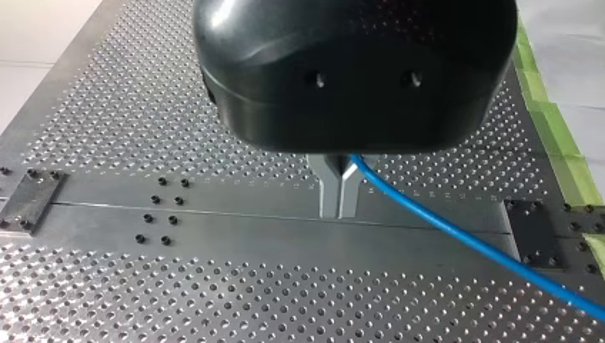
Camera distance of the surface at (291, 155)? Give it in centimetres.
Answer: 61.5
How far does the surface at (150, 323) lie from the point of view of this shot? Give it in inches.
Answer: 17.7
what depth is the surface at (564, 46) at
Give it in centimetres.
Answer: 82.5
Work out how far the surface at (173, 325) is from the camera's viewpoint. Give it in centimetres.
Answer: 44.9
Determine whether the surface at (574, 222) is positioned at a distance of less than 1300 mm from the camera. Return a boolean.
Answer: True
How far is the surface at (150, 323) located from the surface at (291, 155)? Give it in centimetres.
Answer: 28.6
